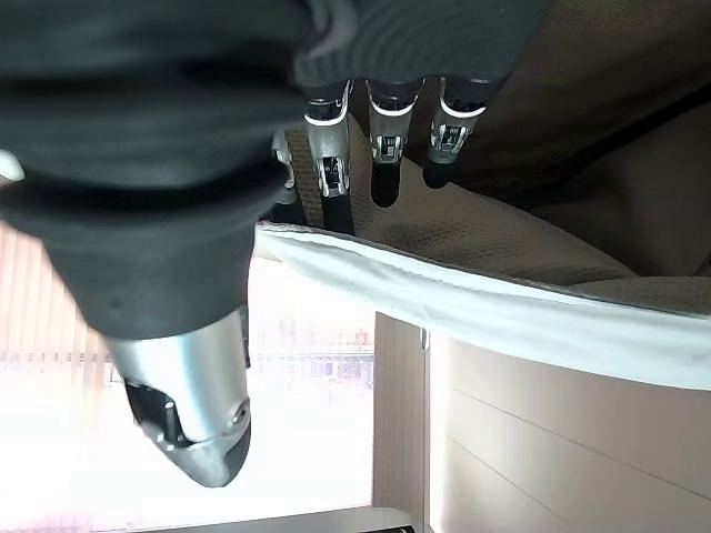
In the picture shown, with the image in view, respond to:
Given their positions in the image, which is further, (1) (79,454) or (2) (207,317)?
(1) (79,454)

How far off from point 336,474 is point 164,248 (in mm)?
2155

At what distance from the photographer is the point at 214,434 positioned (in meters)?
0.124

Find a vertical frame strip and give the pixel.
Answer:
[400,411]

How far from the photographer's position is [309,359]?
193.4 centimetres

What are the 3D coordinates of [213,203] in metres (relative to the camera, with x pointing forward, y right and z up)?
(0.068, -0.024, 0.015)

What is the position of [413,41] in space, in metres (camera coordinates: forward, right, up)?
(0.078, 0.017, 0.053)

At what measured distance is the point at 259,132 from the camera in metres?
0.068

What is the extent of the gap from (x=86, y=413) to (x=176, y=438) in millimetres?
1858

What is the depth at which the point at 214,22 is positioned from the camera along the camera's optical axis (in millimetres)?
58

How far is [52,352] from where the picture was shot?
149.9 centimetres

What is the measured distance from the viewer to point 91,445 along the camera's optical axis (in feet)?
5.090

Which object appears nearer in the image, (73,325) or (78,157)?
(78,157)

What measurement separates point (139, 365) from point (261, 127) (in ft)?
0.223

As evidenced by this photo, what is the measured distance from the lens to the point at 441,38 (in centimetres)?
7.9

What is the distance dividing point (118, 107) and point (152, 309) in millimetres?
43

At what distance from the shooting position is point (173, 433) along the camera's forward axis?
0.360 ft
